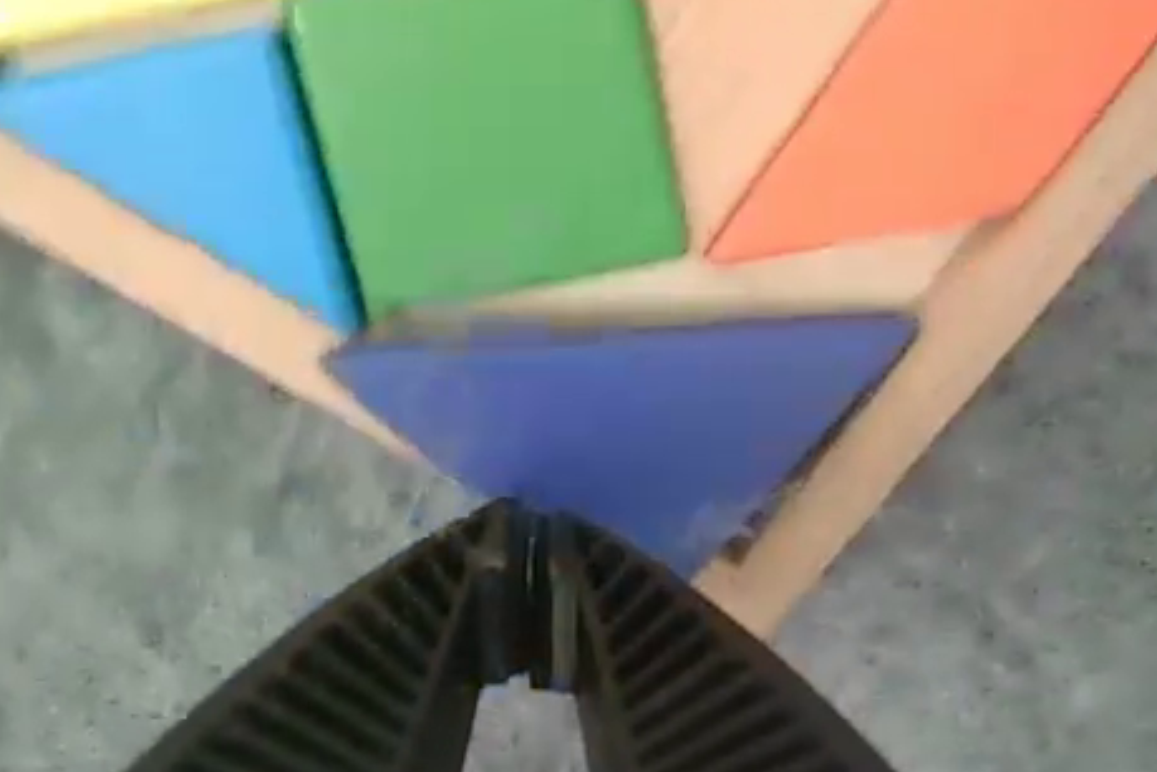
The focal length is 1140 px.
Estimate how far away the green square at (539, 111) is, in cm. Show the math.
Actual span ≈ 3.7 cm
Edge pixels: (323, 156), (659, 87)
Span in pixels = √((659 − 323)² + (156 − 87)²) = 343 px
Depth = focal length × actual span ÷ span in pixels = 1140 × 3.7 ÷ 343 = 12.3 cm
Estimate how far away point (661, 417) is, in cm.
13.4
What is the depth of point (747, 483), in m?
0.14
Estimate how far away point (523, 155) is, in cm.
12.6
